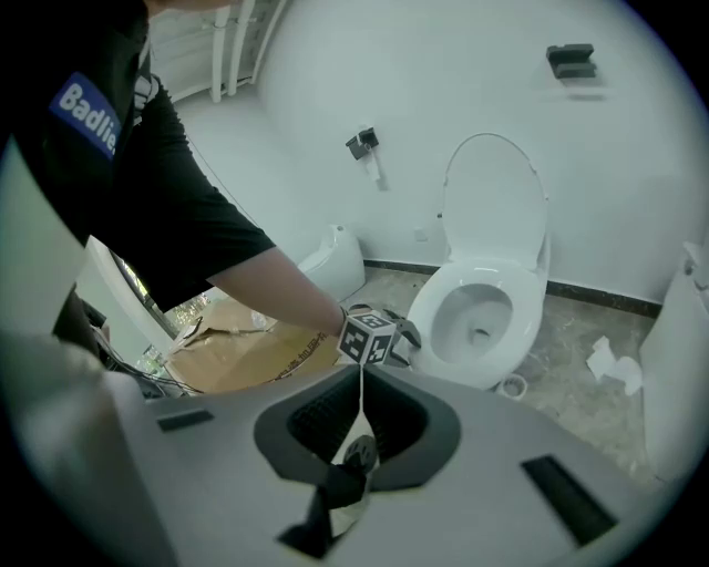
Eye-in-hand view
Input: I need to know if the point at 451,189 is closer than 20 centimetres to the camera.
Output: No.
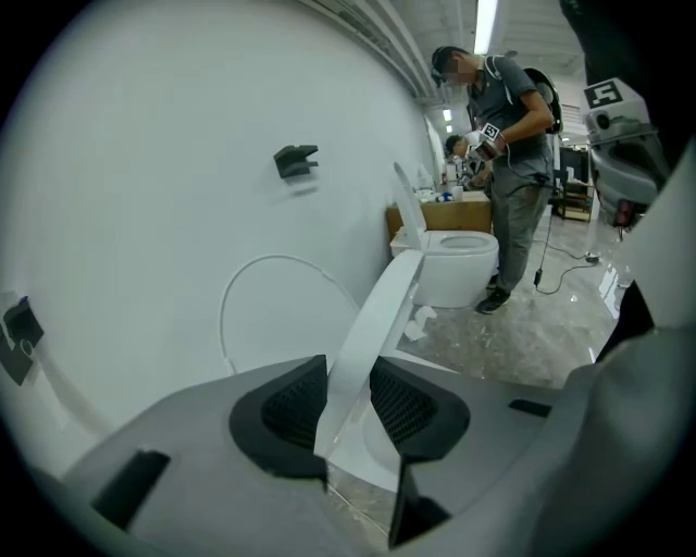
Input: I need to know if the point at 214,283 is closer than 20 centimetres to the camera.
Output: No.
